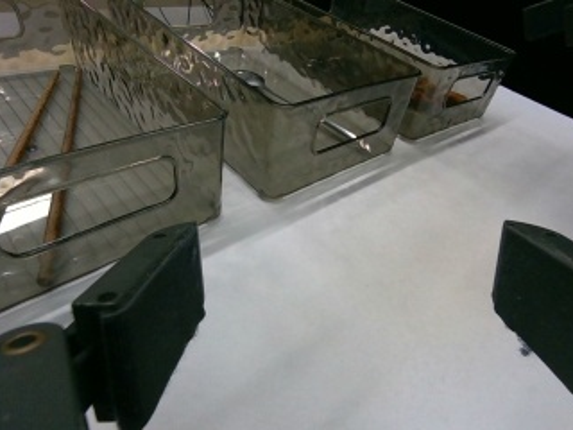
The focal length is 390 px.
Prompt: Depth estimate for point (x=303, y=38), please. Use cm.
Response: It's 40.3 cm away.

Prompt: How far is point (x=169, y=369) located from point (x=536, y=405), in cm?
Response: Close to 19.8 cm.

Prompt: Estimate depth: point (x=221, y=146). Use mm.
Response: 226 mm from the camera.

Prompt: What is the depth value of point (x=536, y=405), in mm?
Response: It's roughly 189 mm from the lens.

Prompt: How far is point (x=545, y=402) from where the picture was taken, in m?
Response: 0.190 m from the camera.

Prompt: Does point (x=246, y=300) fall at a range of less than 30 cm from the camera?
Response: yes

